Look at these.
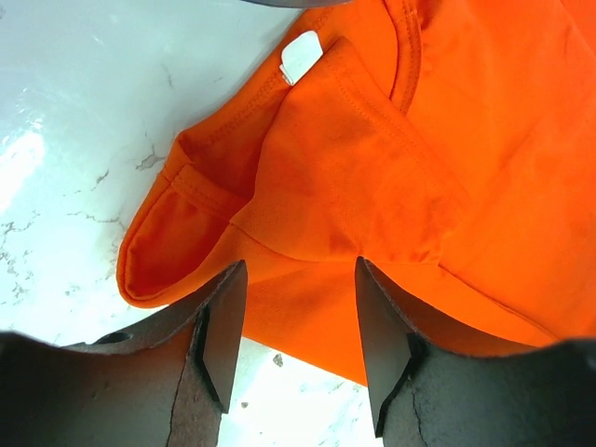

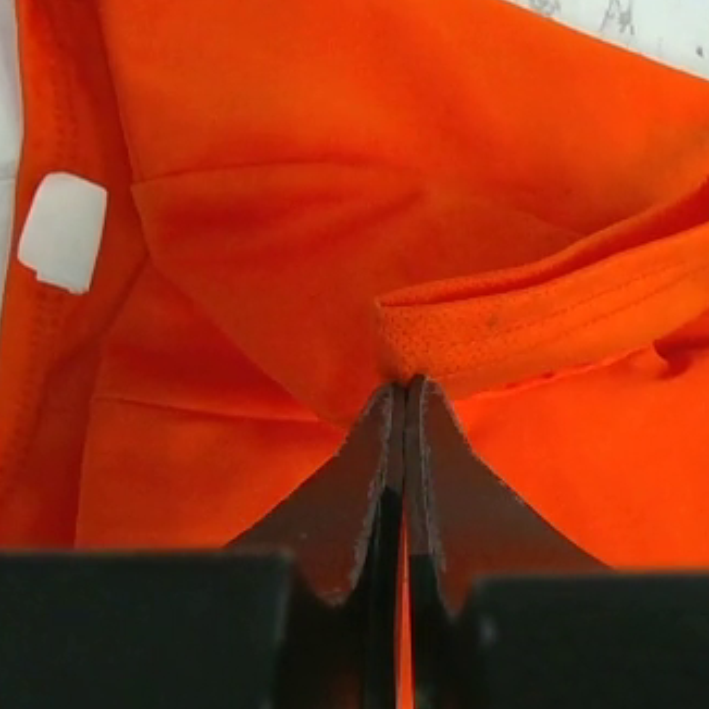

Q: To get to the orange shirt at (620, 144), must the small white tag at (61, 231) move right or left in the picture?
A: right
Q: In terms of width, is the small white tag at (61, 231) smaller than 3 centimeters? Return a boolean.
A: true
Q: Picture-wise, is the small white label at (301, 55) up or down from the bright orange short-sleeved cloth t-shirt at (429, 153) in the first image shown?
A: up
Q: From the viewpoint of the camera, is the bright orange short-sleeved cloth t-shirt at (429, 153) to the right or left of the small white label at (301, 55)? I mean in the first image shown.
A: right
